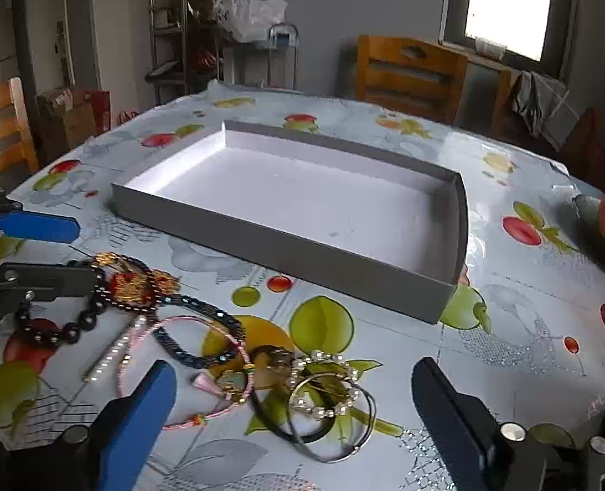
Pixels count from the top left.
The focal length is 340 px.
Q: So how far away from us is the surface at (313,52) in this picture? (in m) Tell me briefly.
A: About 1.28 meters from the camera.
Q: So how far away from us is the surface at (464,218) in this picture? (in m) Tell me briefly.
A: About 0.26 meters from the camera.
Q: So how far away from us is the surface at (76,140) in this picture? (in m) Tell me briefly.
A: About 1.69 meters from the camera.
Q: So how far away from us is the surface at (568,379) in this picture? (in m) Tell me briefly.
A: About 0.18 meters from the camera.
